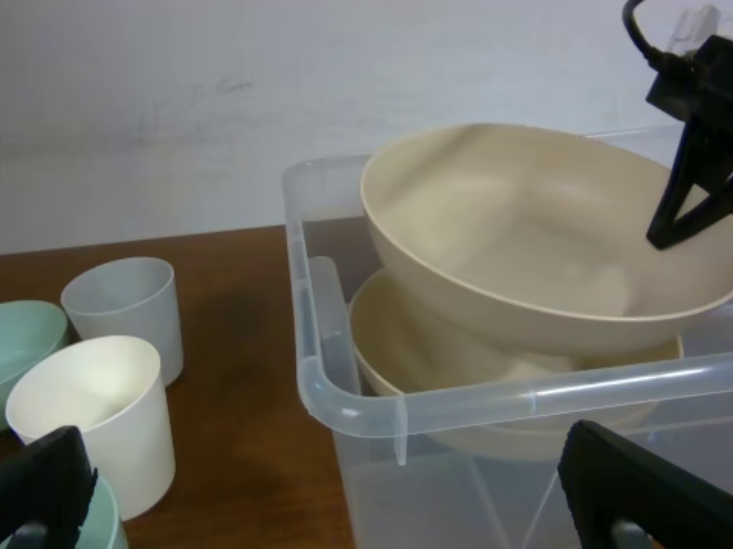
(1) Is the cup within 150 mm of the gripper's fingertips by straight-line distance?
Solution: no
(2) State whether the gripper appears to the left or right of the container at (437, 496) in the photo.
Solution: left
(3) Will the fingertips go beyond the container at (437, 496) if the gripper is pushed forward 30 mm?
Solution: no
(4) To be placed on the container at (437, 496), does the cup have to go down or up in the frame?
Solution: down
